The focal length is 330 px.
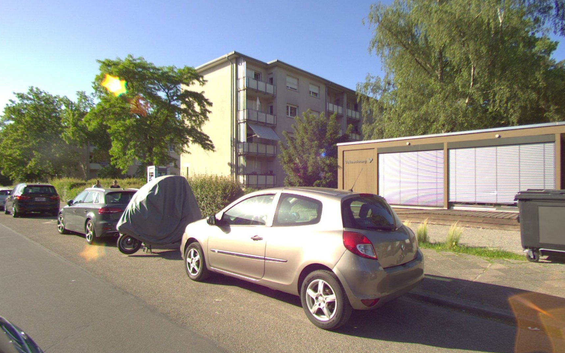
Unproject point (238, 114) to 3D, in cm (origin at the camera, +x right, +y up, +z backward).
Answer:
(-371, 507, -2789)

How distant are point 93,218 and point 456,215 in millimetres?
9984

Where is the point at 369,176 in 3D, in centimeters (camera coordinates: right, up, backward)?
(369, 1, -1392)

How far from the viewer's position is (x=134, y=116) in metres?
22.7

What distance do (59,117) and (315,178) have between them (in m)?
52.5

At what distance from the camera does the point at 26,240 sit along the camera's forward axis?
9.26m

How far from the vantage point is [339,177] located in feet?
52.7

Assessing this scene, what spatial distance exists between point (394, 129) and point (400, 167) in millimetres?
5483

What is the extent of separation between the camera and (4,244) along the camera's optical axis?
8474mm

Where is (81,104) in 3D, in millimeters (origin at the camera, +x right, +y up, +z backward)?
(-29541, 10338, -48606)

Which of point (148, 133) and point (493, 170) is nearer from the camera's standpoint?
point (493, 170)

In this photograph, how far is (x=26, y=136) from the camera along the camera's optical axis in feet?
162

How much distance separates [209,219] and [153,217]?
83.3 inches

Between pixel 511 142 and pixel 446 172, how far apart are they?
7.06ft

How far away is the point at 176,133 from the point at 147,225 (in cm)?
1704

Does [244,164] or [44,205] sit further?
[244,164]

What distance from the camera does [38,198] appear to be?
15751 mm

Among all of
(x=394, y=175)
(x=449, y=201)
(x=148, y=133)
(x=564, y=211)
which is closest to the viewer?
(x=564, y=211)

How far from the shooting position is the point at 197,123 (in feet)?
91.8

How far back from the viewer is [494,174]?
1082cm

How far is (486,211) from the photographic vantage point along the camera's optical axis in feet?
34.5

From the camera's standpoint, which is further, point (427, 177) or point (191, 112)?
point (191, 112)

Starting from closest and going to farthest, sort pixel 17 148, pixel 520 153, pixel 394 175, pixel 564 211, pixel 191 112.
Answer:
pixel 564 211
pixel 520 153
pixel 394 175
pixel 191 112
pixel 17 148
